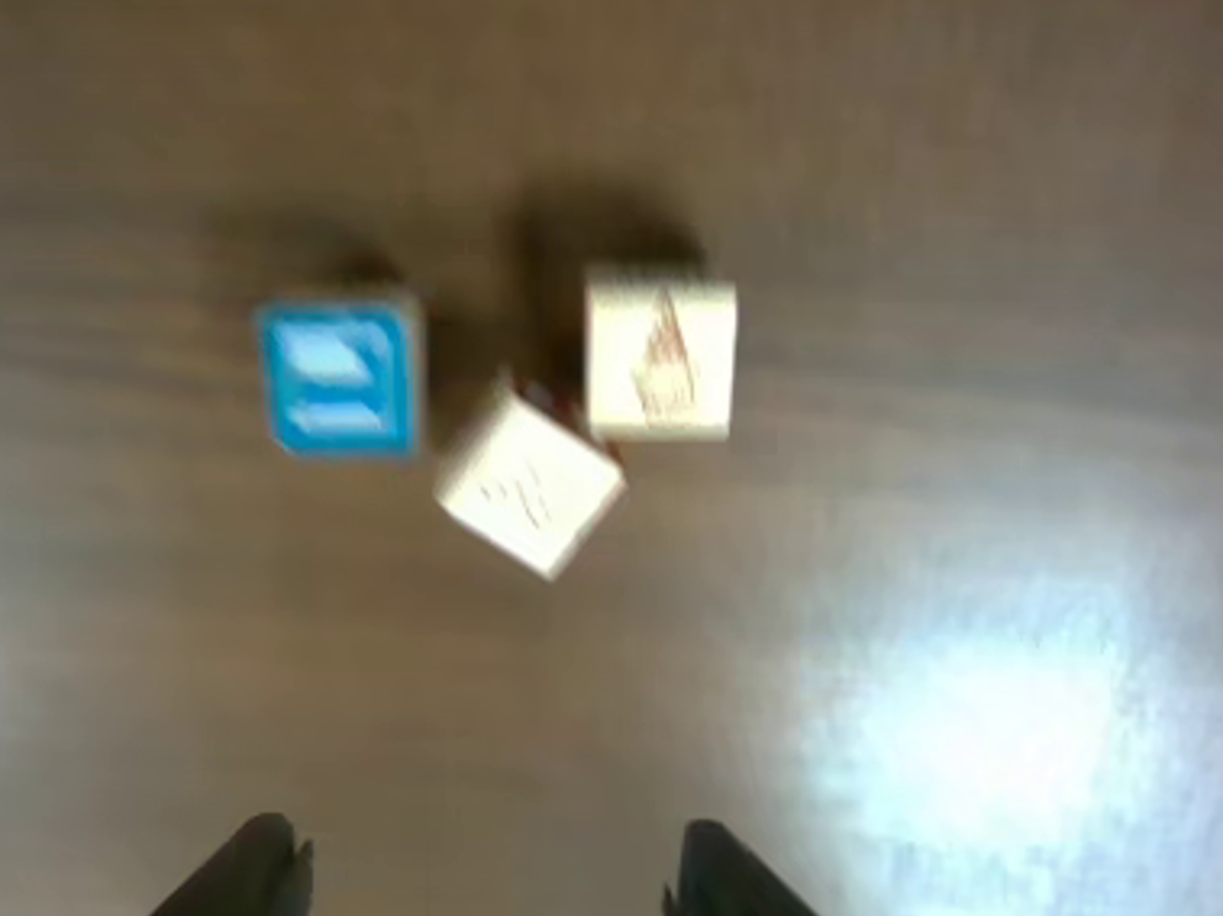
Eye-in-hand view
With x increasing to the right across the image, is the x-coordinate of the angled tan block at 524,485 less than that of the blue-faced block at 337,382?
[A] yes
[B] no
-> [B]
If a caption for this image read 'the blue-faced block at 337,382 is on the left, the square-set tan block at 659,356 is on the right', would the caption contain an error?
[A] yes
[B] no
-> [B]
